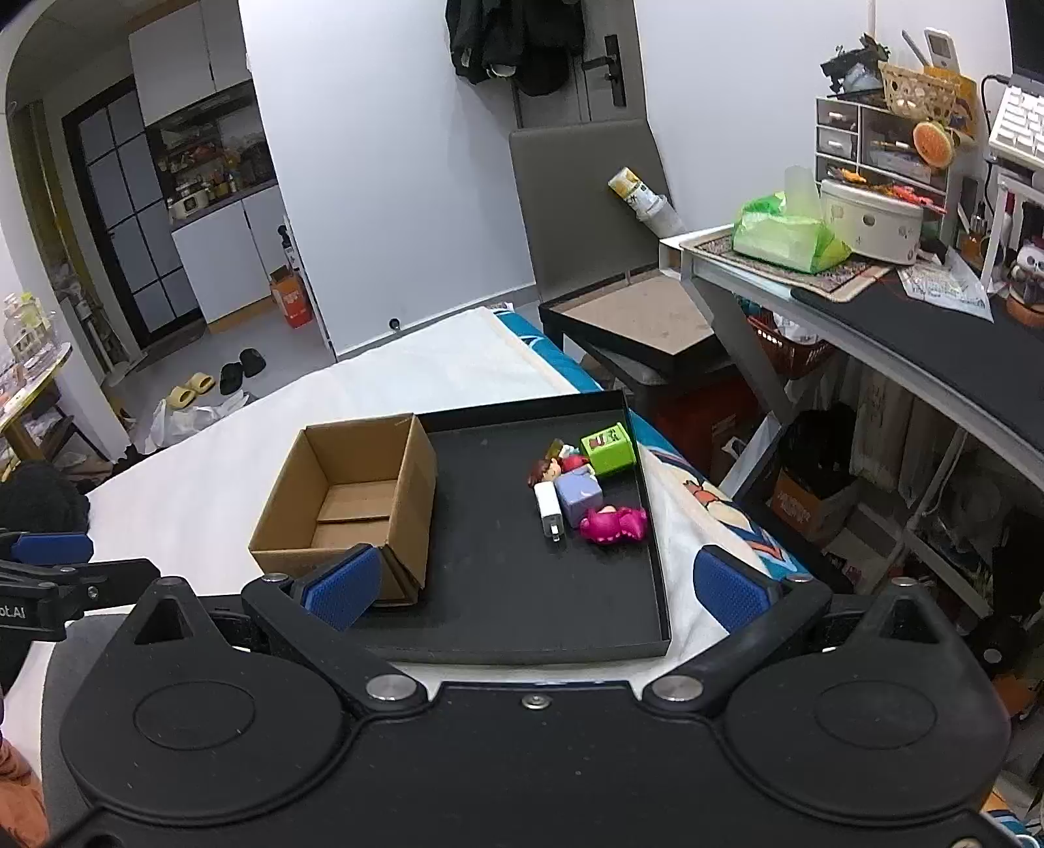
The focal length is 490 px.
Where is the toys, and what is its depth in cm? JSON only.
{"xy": [583, 483], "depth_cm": 50.0}
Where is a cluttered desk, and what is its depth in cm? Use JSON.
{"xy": [914, 325], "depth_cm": 32.0}
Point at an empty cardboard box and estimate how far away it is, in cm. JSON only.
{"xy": [352, 495], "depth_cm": 57.9}
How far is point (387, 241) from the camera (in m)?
1.674
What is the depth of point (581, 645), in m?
0.406
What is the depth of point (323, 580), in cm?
9.9
